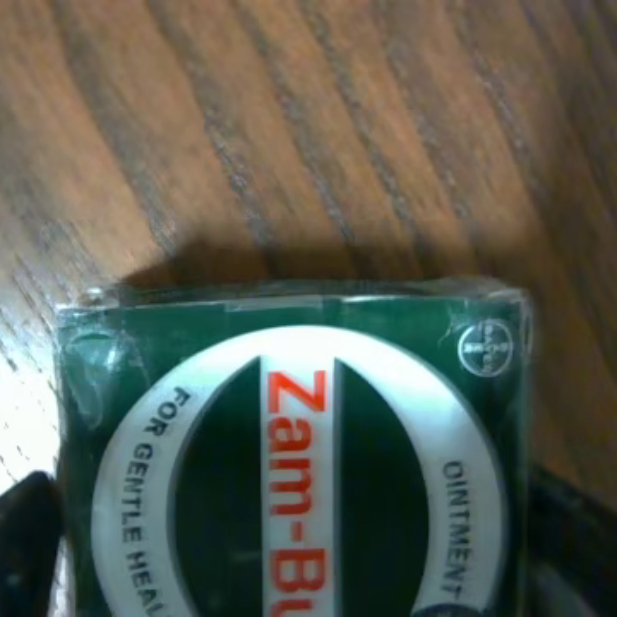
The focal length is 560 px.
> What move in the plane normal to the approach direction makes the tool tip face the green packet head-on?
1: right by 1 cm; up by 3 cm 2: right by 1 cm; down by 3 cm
1
